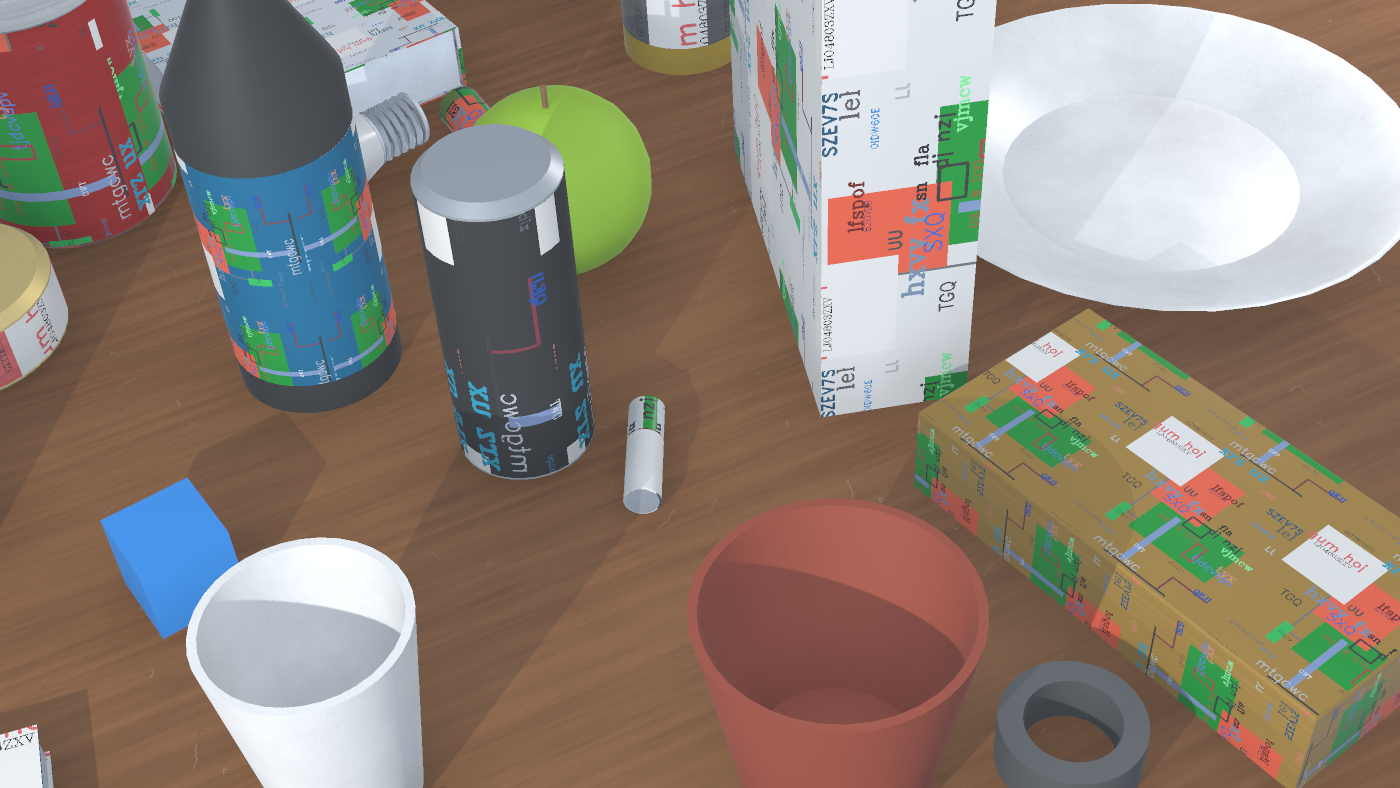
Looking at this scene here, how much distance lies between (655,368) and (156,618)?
0.219 metres

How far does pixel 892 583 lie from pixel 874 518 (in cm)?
2.5

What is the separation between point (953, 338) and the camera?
70.2cm

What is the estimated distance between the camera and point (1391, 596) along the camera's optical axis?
59.1 cm

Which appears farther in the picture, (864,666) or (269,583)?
(864,666)

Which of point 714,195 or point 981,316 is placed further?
point 714,195

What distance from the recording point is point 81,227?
805 mm

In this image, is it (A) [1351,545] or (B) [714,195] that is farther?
(B) [714,195]

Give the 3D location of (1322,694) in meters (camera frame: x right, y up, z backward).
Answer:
(0.193, -0.093, -0.564)

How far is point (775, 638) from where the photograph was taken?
60.0 cm

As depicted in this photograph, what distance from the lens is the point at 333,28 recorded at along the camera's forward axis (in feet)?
2.878

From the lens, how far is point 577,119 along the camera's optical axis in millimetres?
745

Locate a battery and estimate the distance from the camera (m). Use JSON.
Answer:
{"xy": [644, 455], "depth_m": 0.689}

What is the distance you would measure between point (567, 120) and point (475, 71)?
0.180 metres

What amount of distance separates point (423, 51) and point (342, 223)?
213 millimetres

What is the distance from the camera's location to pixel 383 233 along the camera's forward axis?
81.7 cm

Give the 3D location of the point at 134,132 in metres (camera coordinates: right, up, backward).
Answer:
(-0.248, 0.115, -0.799)

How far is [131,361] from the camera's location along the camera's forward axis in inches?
29.99

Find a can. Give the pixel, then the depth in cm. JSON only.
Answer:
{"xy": [506, 298], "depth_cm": 63.4}
